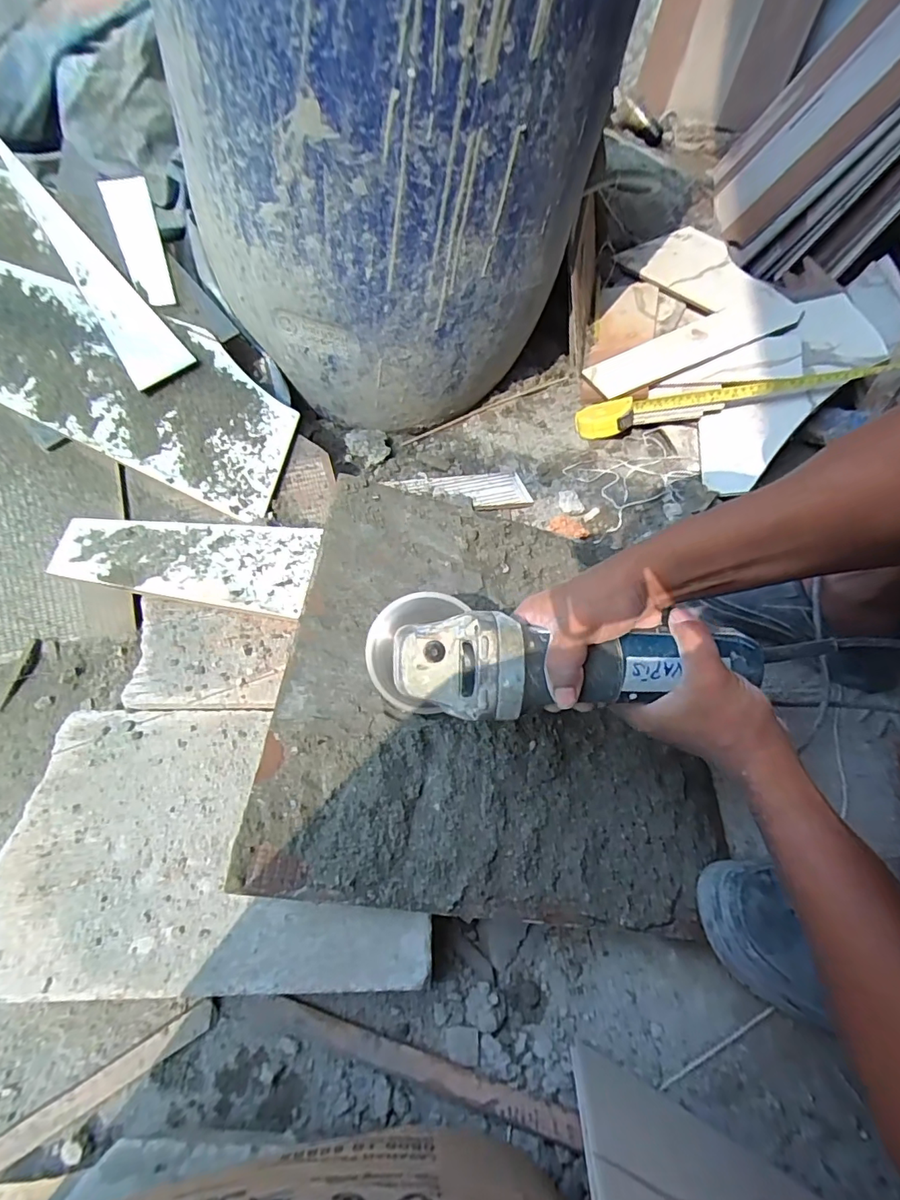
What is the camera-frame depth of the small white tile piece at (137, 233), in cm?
68.9
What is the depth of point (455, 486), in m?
0.69
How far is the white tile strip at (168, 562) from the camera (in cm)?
51.6
